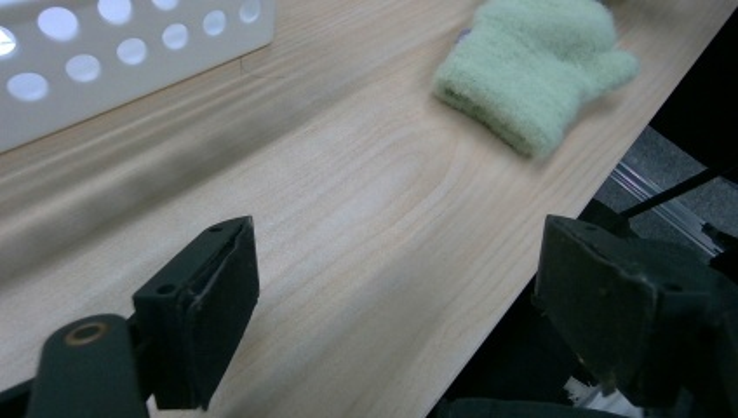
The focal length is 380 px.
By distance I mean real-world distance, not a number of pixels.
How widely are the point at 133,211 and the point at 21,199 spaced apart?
0.102 feet

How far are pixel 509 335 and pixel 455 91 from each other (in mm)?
131

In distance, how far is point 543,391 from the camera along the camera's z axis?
0.193 metres

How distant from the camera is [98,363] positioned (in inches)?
2.14

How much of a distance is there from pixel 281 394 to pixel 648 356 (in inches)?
3.42

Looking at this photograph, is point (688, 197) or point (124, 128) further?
point (688, 197)

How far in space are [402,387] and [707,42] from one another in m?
0.311

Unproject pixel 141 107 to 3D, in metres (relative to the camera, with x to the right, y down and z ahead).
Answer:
(-0.084, -0.038, 0.138)

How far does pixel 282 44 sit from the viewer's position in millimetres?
169

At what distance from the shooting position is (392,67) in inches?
7.02

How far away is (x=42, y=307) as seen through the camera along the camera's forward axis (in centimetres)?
10.2

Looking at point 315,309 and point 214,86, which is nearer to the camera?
point 315,309

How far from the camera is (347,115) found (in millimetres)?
158

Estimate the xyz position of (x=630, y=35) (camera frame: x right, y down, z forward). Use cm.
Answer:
(16.8, -11.1, 24.0)

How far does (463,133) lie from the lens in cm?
16.8

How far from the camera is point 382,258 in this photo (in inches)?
5.15

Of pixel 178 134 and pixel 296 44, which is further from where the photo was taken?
pixel 296 44

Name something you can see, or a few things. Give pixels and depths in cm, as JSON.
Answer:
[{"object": "white basket", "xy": [131, 60], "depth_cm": 12.2}, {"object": "plain mitten", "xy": [536, 67], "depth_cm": 17.2}]
